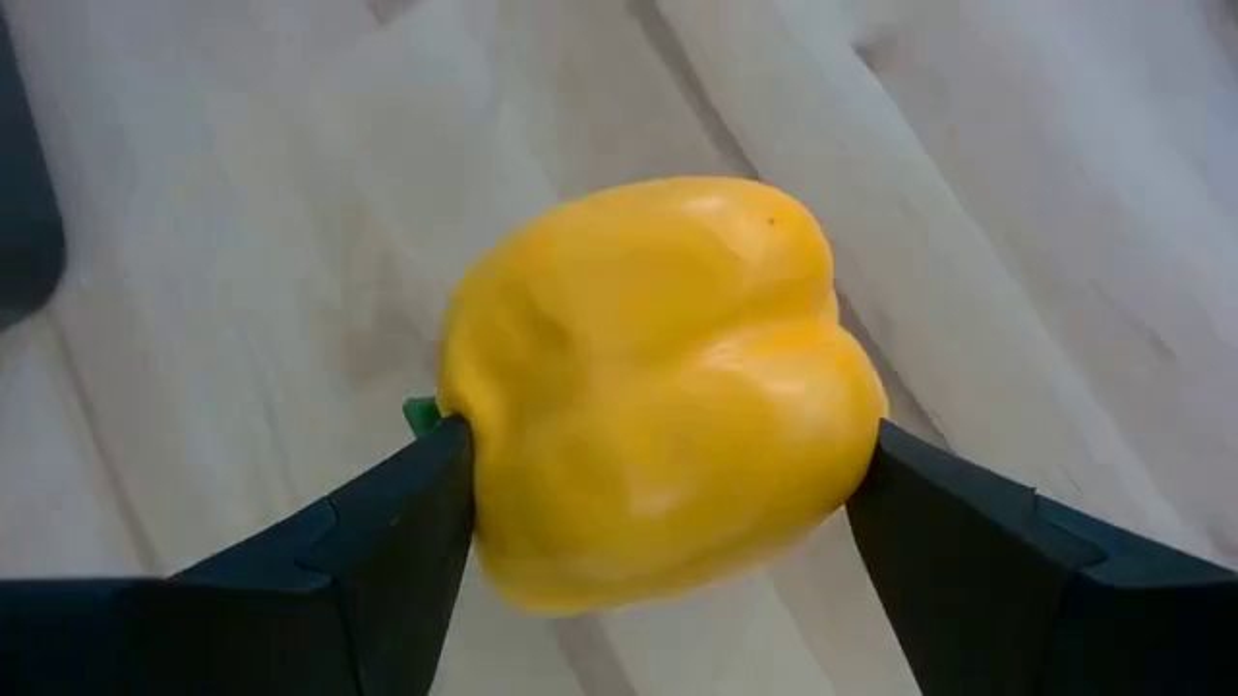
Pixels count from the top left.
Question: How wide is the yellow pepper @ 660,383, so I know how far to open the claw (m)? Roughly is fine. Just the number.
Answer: 0.06

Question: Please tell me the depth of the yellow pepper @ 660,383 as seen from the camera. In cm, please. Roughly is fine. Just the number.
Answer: 9

